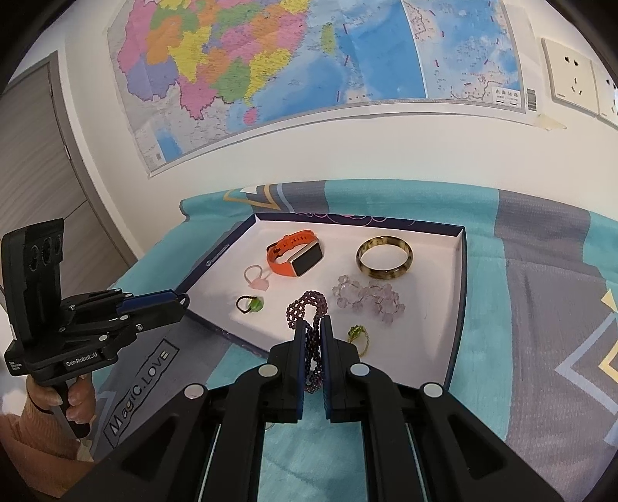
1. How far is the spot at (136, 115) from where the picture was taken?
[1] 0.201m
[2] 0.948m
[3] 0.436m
3
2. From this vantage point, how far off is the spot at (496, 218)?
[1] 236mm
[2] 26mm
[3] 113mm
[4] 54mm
1
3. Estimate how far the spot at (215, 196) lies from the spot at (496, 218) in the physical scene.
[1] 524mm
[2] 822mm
1
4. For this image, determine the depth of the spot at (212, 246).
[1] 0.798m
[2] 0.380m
2
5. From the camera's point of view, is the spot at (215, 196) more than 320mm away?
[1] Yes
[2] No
1
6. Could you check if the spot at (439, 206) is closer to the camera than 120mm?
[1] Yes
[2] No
2
